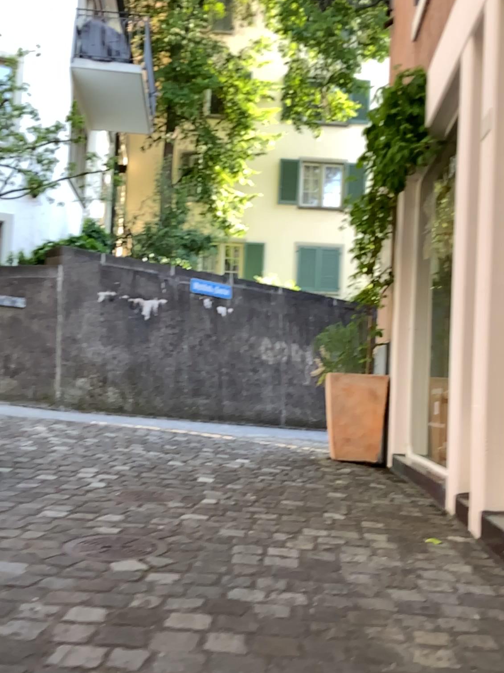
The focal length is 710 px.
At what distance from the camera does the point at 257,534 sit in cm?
232

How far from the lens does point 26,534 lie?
2.16 meters

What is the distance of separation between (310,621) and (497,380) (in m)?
1.34

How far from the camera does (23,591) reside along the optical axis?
166 cm

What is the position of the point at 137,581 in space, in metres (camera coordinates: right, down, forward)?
(-0.29, 0.61, 1.76)

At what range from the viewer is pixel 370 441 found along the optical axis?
4944mm

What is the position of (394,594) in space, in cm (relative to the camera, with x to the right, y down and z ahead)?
(36, 65, 175)

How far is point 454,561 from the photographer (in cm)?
211

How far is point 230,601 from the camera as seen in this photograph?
1645mm

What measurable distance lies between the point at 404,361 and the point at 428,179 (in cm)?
124

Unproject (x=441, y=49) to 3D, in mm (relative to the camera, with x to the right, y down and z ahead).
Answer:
(957, -1448, 3592)

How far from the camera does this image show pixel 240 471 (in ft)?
12.1

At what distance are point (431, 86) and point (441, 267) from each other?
1434 mm

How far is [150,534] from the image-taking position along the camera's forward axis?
7.36ft

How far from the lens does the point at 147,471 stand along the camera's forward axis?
3517 mm

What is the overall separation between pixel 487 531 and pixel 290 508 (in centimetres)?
78
